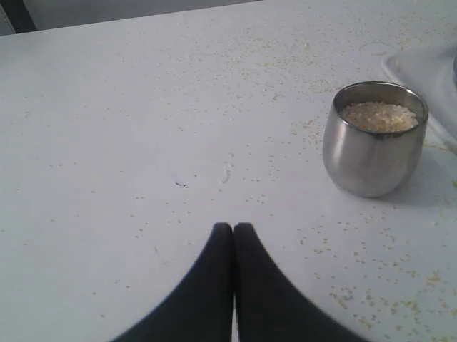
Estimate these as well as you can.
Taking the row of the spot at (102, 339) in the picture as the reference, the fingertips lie above it.
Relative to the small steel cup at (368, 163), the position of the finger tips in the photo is lower.
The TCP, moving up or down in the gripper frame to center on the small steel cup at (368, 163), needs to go 2.6 cm down.
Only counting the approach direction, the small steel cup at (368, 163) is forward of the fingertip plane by 14.3 cm.
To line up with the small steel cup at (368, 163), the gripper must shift right.
